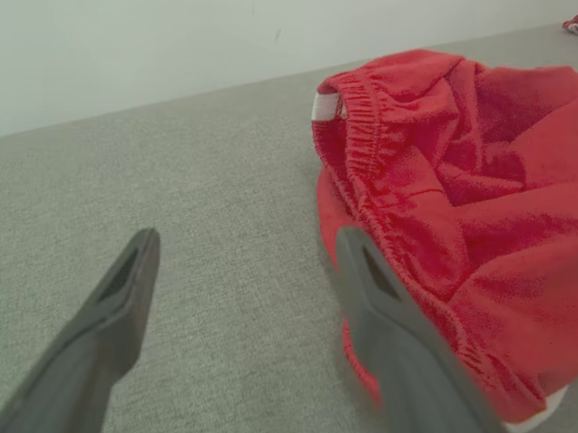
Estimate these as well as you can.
1. How far is the spot at pixel (259, 124) beyond the spot at pixel (423, 200) as seen from the camera? I need it in metres. Number only.
0.147
2. Estimate depth: the spot at pixel (116, 210). I need it in metres. Number only.
0.278
3. Which is farther out, the spot at pixel (148, 132) or the spot at pixel (535, 367)?
spot at pixel (148, 132)
4. depth of the spot at pixel (306, 83) relative to the spot at pixel (421, 254), how much more
I need it in metres. Number only.
0.236
